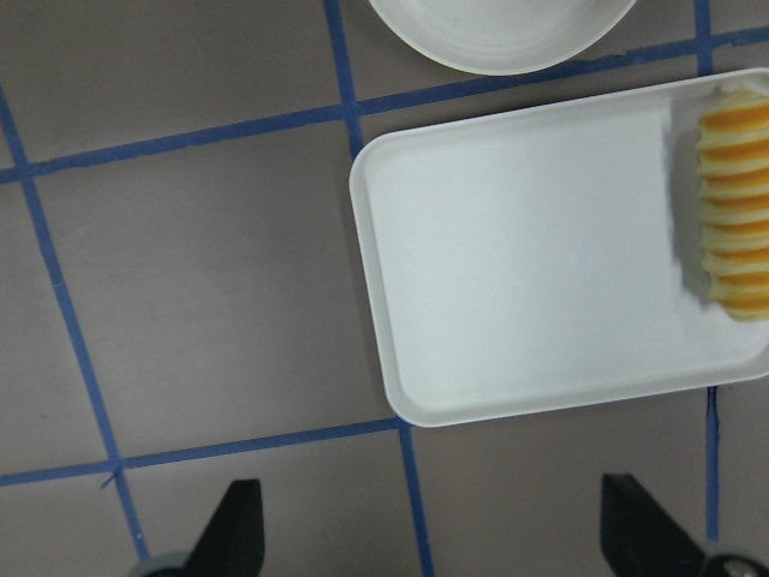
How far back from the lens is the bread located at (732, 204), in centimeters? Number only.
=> 36.2
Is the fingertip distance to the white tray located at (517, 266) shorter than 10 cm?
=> No.
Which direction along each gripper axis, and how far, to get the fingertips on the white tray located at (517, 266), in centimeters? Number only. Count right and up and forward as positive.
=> (8.3, 4.6, 25.7)
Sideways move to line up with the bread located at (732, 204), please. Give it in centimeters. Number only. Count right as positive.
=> 21.2
